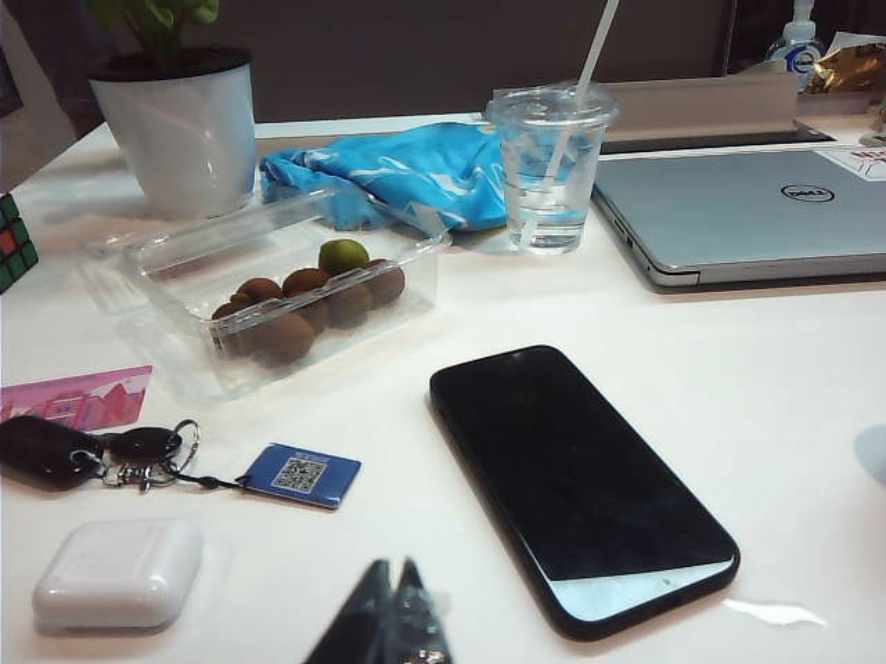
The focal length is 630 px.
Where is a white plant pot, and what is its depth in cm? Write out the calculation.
Pixel: (183, 132)
Endpoints: (169, 55), (179, 215)
Apparent span = sqrt((179 - 169)**2 + (215 - 55)**2) = 160 px
True span ~ 13.2 cm
Distance from the camera = focal length * true span / apparent span = 630 * 13.2 / 160 = 52.0 cm
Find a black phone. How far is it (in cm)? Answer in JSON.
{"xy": [573, 477], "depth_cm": 28.3}
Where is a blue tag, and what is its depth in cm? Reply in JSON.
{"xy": [301, 475], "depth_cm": 29.6}
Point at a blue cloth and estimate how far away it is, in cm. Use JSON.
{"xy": [400, 174], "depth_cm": 54.0}
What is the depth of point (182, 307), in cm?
33.6
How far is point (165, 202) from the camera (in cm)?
56.4
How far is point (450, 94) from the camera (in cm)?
78.3
